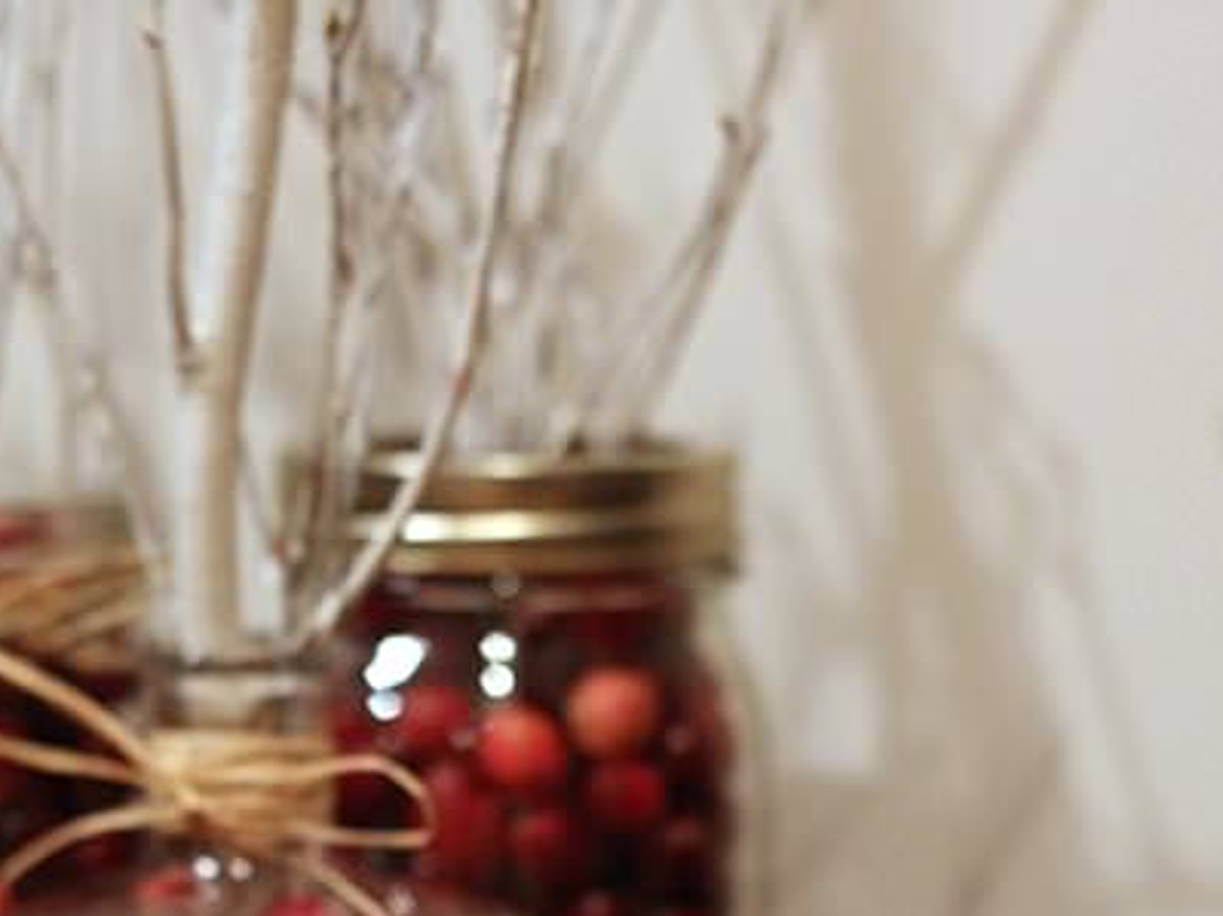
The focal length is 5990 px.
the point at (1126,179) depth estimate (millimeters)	1157
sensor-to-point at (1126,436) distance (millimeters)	1163
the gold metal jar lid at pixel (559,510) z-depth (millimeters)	1076
